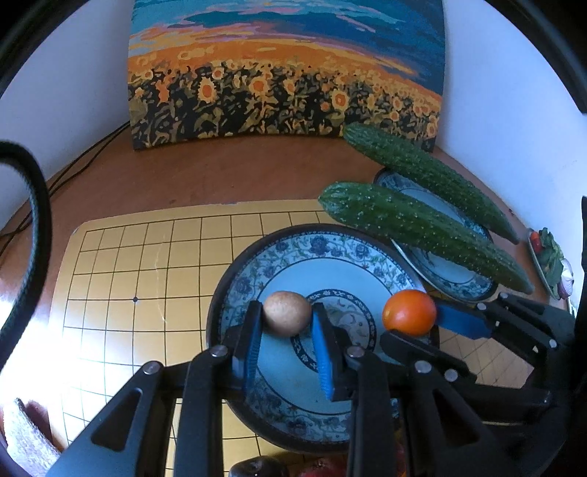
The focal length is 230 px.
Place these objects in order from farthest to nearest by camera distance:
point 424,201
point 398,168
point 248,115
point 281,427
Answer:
point 248,115, point 424,201, point 398,168, point 281,427

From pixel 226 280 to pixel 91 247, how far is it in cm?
13.2

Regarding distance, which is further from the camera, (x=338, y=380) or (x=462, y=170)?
(x=462, y=170)

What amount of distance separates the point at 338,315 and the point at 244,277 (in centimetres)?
6.2

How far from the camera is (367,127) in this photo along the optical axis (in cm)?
18.7

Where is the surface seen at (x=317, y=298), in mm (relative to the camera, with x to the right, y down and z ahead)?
(21, 30, 139)

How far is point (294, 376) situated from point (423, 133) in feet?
1.343

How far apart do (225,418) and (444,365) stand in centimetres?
11.4

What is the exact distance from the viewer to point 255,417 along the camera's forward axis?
8.8 centimetres

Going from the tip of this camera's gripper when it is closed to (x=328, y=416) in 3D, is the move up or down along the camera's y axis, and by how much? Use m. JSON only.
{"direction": "down", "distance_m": 0.056}

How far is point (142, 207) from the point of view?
17.2cm

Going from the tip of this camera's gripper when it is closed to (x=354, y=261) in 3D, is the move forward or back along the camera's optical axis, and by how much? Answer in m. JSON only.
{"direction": "forward", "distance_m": 0.027}

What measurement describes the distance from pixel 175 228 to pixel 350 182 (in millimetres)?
132

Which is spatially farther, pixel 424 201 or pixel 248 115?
pixel 248 115

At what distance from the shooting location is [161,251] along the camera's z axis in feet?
0.482

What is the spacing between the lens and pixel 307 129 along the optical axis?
264 mm

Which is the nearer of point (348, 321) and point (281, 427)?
point (281, 427)

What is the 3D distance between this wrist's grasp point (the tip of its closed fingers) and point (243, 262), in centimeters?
3.7

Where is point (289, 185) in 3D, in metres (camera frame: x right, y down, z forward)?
(0.005, -0.061, 0.207)

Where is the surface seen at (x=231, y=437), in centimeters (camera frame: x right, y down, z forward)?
(-2.9, 10.2, 8.8)

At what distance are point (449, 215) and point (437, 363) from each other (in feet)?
0.666

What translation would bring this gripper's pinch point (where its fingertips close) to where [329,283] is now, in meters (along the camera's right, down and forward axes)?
(0.030, -0.013, 0.015)

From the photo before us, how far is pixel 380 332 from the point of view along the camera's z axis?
0.130m

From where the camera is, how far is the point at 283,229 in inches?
5.89

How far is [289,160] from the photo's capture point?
233 mm

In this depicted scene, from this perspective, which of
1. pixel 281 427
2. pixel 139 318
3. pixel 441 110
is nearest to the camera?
pixel 281 427

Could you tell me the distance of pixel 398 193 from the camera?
0.432 ft
